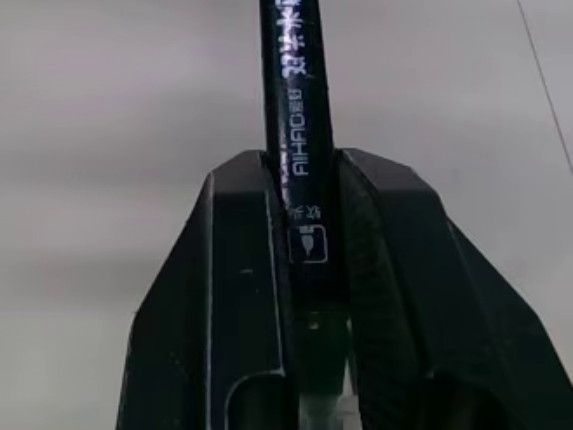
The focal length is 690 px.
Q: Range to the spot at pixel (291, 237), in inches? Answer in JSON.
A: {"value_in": 3.6}
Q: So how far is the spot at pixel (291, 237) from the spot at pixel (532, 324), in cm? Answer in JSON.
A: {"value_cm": 3.3}
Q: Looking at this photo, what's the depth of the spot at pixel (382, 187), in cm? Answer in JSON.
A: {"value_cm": 7.9}
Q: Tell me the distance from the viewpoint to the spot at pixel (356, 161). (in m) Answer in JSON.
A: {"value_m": 0.086}
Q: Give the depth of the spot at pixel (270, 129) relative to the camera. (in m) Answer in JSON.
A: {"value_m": 0.098}
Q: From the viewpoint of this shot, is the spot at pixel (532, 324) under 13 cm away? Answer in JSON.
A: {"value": true}
